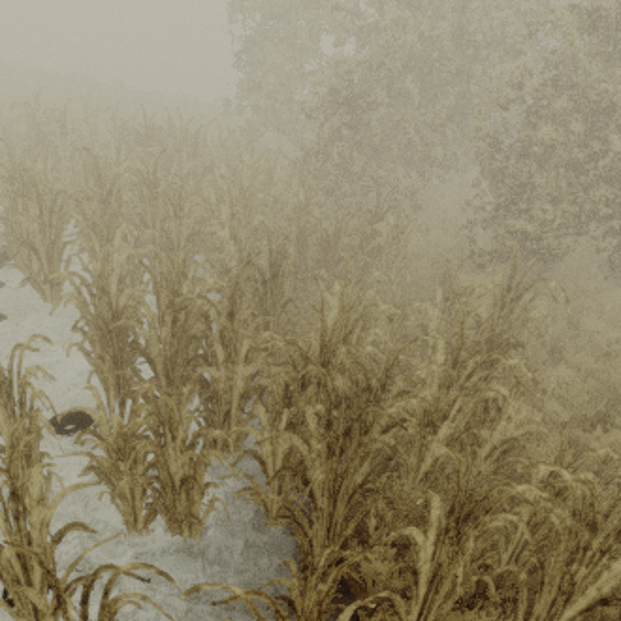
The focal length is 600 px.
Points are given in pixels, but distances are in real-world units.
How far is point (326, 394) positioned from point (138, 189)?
6880 mm

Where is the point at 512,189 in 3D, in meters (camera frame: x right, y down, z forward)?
(3.31, -1.92, 11.37)

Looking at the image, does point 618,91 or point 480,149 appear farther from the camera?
point 480,149

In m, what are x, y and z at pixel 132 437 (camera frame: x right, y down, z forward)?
(-1.41, 1.01, 4.52)

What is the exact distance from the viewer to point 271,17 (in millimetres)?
17039

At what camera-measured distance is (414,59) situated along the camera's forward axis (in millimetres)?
13749

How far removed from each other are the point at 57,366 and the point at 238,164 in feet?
19.1

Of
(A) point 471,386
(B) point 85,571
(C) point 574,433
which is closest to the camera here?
(B) point 85,571

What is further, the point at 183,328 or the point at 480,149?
the point at 480,149

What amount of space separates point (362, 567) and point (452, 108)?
10.4 metres

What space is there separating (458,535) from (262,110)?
15.6m

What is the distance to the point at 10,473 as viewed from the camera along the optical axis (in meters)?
3.26

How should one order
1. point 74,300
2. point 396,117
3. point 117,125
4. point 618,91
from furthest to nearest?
point 117,125 → point 396,117 → point 618,91 → point 74,300

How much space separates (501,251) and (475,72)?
381 cm

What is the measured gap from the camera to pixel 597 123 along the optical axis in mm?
10364

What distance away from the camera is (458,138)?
14.7 metres

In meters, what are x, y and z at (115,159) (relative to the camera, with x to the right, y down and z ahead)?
(-3.77, -2.81, 11.70)

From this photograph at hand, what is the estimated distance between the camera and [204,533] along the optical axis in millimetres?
5203

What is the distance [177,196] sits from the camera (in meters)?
9.77

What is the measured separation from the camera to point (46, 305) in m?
9.05

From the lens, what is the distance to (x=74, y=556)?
4.79 meters

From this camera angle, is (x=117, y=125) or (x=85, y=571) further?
(x=117, y=125)

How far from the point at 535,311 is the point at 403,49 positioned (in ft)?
26.2
